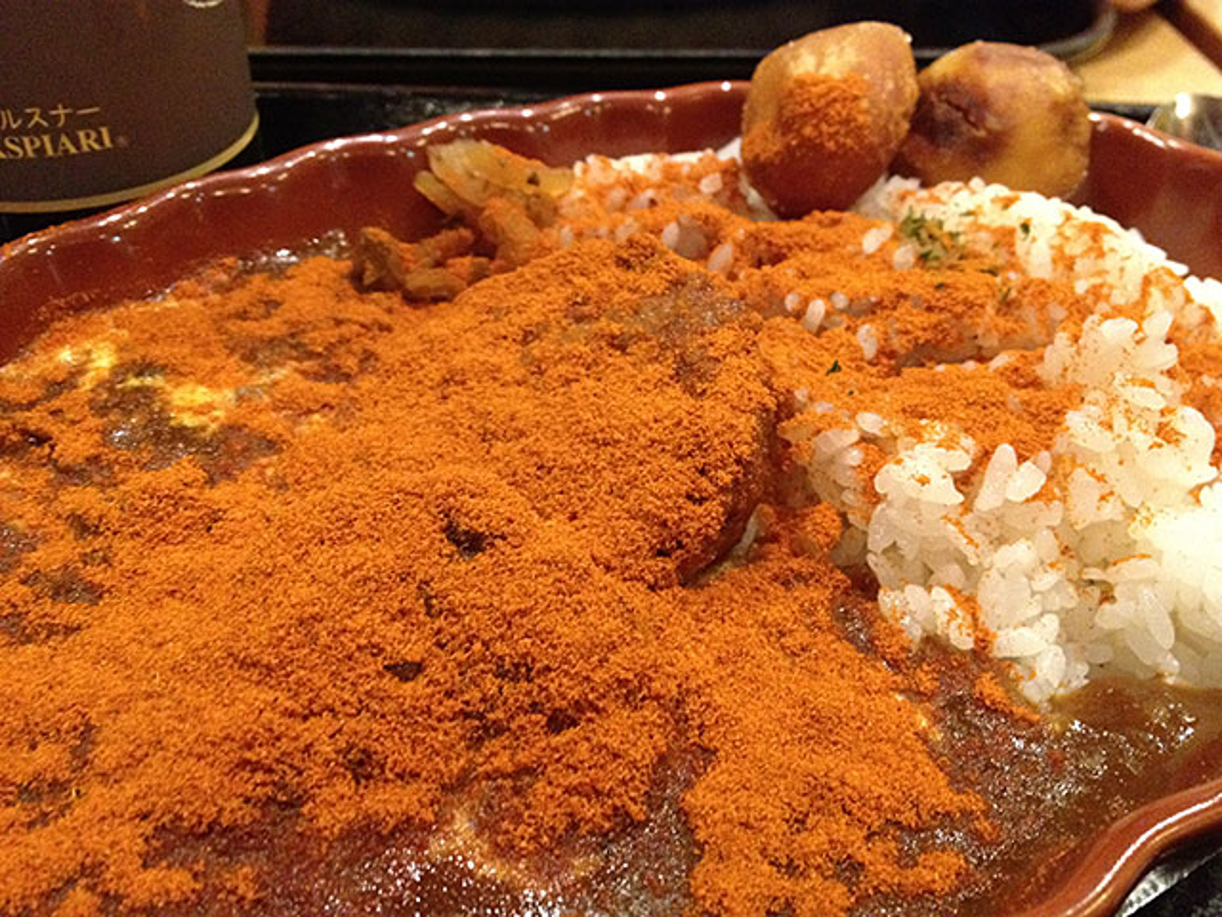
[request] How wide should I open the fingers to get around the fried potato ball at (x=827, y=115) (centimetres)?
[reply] Approx. 4.1 centimeters.
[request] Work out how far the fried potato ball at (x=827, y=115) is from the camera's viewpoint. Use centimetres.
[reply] Approx. 28.7 centimeters.
